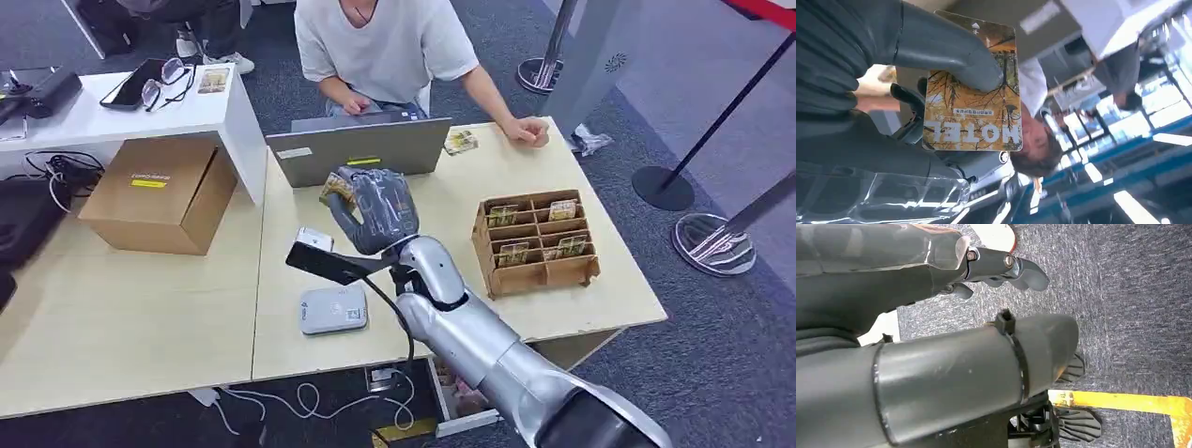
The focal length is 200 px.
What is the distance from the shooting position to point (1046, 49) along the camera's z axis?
320mm
